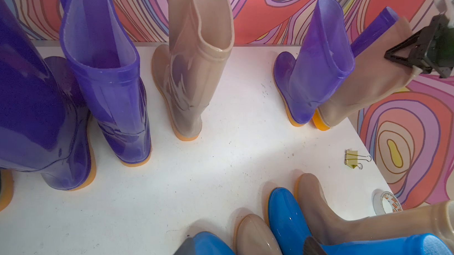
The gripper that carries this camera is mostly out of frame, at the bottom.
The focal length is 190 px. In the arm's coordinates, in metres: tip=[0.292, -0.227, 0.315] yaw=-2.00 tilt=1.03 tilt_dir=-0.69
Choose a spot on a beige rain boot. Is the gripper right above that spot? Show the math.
Beige rain boot: at (443, 219)
Spot straight below the gripper: (183, 252)
Gap right in the image ≈ 0.267 m
Gap up in the image ≈ 0.031 m
Image right, in the arm's axes = (cos(yaw), sin(yaw)) = (cos(-2.00), sin(-2.00)) = (-0.416, -0.909)
Image up, in the arm's axes = (-sin(yaw), cos(yaw)) = (0.909, -0.416)
Move = gap right · image right + gap up · image up = 0.267 · (-0.416, -0.909) + 0.031 · (0.909, -0.416) = (-0.083, -0.256) m
Target = tip + move = (0.292, -0.227) + (-0.083, -0.256) = (0.209, -0.483) m
Distance to move = √((-0.083)² + (-0.256)²) = 0.269 m
Lined up (within 0.02 m)? 0.269 ≥ 0.02, so no
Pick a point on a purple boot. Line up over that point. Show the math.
Purple boot: at (35, 112)
Spot straight below the gripper: (183, 252)
Gap right in the image ≈ -0.173 m
Gap up in the image ≈ 0.109 m
Image right, in the arm's axes = (cos(yaw), sin(yaw)) = (cos(-2.00), sin(-2.00)) = (-0.416, -0.909)
Image up, in the arm's axes = (-sin(yaw), cos(yaw)) = (0.909, -0.416)
Move = gap right · image right + gap up · image up = -0.173 · (-0.416, -0.909) + 0.109 · (0.909, -0.416) = (0.171, 0.112) m
Target = tip + move = (0.292, -0.227) + (0.171, 0.112) = (0.463, -0.115) m
Distance to move = √(0.171² + 0.112²) = 0.204 m
Already lined up (within 0.02 m)? 0.204 ≥ 0.02, so no
